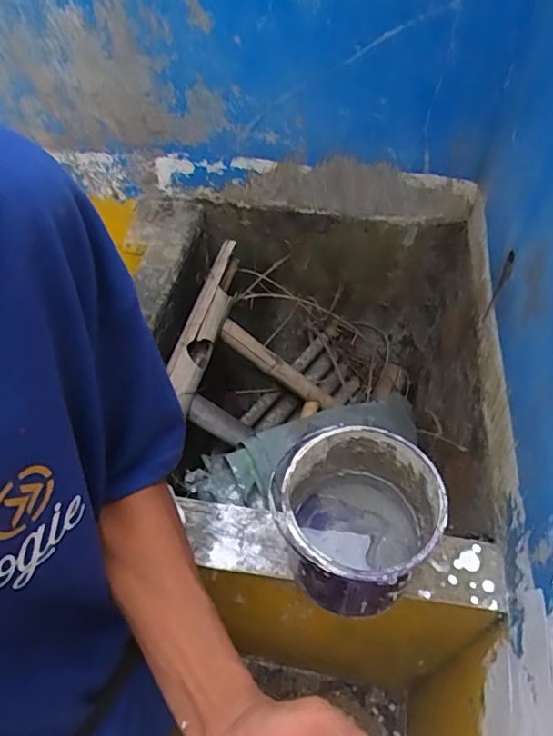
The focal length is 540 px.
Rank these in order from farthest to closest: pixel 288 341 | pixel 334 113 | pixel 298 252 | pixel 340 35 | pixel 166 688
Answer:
pixel 288 341 → pixel 298 252 → pixel 334 113 → pixel 340 35 → pixel 166 688

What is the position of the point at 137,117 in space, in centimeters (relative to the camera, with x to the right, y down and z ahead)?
(-30.3, -54.8, 118.0)

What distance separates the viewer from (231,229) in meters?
1.376

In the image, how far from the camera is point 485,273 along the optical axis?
1.063 metres

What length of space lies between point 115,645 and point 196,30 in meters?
1.053

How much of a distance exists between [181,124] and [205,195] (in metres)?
0.181

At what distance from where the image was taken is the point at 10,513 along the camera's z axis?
0.270 metres

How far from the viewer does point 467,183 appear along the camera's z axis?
120.4cm

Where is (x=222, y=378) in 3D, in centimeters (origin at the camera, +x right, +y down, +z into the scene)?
(-18.7, 3.6, 186.5)

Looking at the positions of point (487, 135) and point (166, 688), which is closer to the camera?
point (166, 688)

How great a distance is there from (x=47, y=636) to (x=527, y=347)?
0.725 m

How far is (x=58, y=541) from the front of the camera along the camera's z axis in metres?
0.315

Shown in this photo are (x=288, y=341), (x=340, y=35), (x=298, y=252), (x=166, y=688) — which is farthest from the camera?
(x=288, y=341)

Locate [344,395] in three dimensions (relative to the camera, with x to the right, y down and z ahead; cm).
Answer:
(20.2, 8.3, 160.8)

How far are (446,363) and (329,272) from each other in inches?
15.30

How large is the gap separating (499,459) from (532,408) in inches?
4.81

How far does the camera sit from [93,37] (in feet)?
3.505

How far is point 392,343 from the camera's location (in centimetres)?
170.7

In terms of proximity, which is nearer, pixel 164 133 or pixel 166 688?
pixel 166 688

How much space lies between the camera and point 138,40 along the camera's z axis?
1.062 m

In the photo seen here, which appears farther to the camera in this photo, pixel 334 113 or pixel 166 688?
pixel 334 113

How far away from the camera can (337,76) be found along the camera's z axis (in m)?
1.073

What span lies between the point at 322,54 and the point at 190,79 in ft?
0.892
